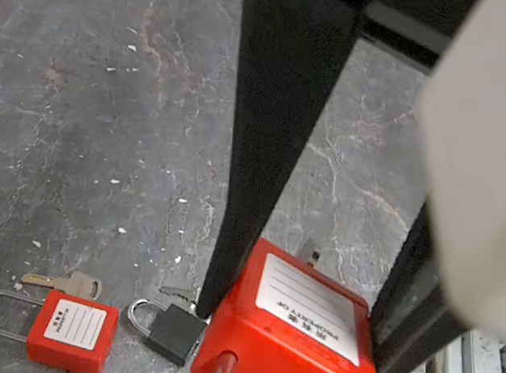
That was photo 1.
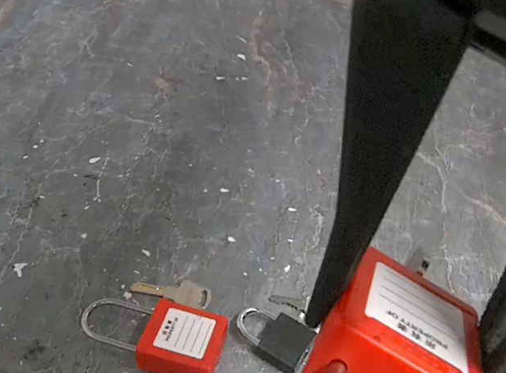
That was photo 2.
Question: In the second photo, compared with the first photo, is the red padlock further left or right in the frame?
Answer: right

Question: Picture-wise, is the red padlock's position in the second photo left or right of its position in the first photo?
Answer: right

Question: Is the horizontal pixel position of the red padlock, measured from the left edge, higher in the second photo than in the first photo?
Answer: yes

